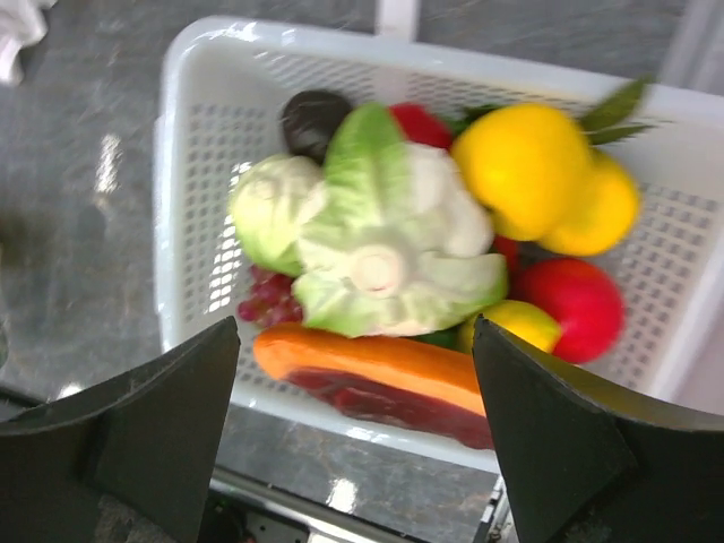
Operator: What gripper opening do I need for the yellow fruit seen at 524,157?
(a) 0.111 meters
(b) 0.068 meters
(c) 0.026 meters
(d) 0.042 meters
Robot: (b) 0.068 meters
